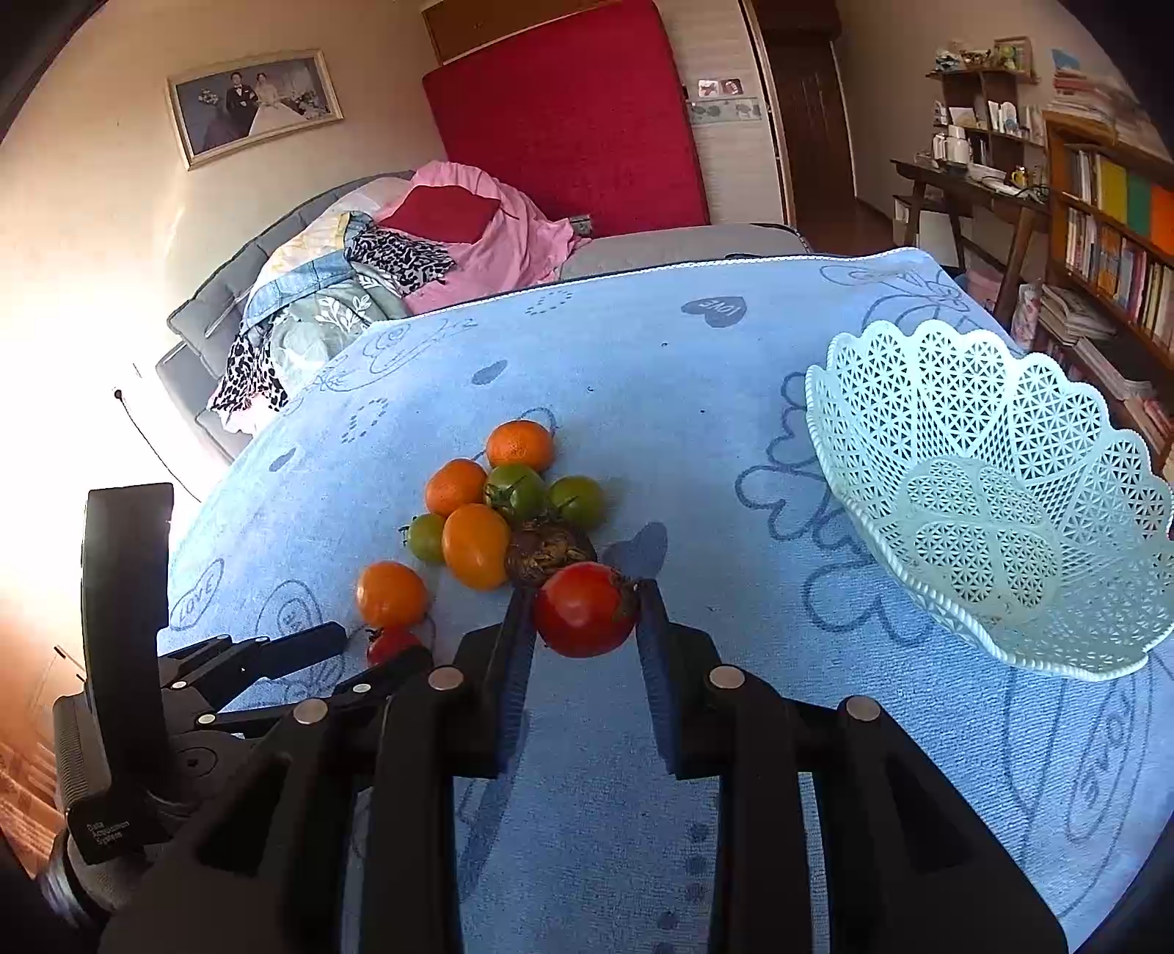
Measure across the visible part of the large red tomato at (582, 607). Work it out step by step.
Physical size: about 2.6 cm
Edges: (576, 562), (590, 657)
Size in the image = sqrt((590 - 576)^2 + (657 - 562)^2) = 96 px
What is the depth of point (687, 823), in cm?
12.3
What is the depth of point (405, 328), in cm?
58.8
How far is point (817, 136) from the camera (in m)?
3.369
